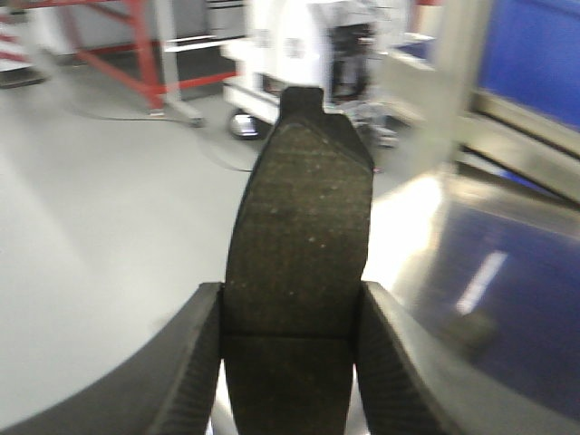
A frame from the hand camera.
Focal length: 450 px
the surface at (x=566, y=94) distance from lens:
26.1 inches
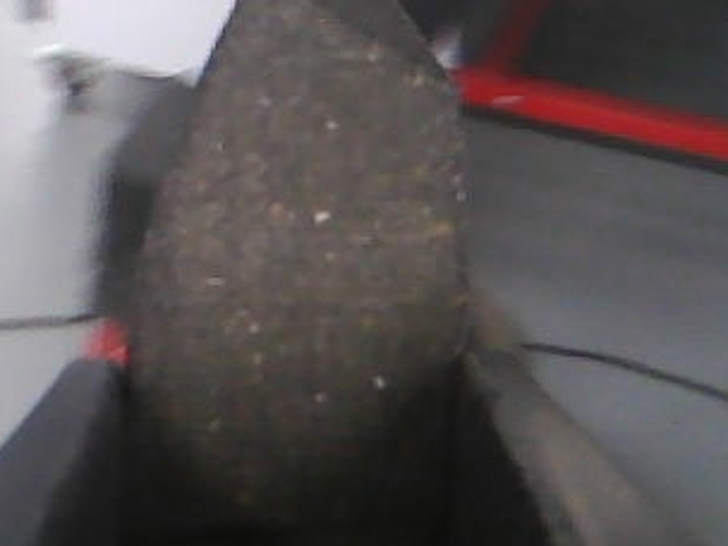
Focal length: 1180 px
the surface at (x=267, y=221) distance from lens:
4.8 inches
